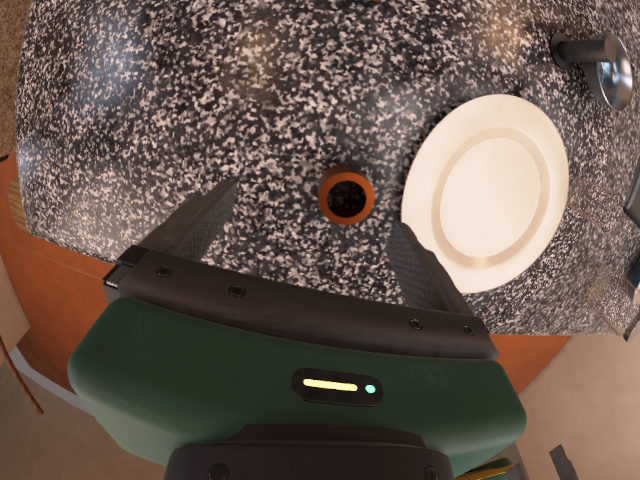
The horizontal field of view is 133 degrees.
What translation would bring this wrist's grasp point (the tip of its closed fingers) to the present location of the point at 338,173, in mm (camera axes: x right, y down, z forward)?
(22, -48, 75)

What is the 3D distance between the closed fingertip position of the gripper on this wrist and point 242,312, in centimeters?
12.9

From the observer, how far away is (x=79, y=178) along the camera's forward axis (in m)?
0.282

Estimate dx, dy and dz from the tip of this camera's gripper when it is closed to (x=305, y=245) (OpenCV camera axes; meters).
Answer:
(-0.014, 0.022, 0.155)

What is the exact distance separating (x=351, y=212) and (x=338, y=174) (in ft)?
0.208

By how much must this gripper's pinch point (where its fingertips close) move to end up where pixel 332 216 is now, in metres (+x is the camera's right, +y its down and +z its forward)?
(0.017, -0.008, 0.095)

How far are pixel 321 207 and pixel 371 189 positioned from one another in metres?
0.053

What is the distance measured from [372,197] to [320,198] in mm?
52

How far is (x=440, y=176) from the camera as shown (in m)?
0.287

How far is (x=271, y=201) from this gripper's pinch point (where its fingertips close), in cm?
14.1

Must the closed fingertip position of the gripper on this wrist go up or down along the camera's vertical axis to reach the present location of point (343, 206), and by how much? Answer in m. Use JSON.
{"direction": "up", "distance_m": 0.023}

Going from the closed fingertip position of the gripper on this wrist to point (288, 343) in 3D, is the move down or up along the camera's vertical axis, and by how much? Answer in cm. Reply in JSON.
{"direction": "down", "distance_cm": 3.8}

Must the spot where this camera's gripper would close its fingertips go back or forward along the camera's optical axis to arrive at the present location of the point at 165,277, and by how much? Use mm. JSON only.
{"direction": "back", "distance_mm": 122}

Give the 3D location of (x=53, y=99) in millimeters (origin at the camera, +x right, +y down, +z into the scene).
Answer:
(-379, -200, 223)

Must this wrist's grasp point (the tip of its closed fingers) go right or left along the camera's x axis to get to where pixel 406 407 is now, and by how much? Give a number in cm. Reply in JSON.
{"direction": "right", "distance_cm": 2.1}

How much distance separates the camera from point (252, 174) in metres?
0.297

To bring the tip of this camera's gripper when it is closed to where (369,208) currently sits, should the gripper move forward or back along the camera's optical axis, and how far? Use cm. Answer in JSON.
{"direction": "forward", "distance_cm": 9.1}

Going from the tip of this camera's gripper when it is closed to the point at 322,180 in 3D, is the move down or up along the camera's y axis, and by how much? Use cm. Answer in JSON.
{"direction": "up", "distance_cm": 4.6}

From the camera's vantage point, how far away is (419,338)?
0.225 ft

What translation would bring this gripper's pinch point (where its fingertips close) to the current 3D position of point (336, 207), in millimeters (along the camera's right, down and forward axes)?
(23, -22, 133)
